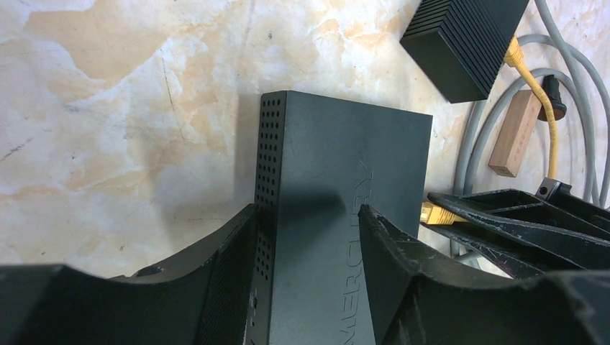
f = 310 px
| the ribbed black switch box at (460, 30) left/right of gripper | right |
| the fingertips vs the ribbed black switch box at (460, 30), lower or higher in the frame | lower |
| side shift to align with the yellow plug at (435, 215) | right 8.5 cm |
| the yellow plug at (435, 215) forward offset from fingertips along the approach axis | 3.2 cm |
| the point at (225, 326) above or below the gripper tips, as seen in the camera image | below |
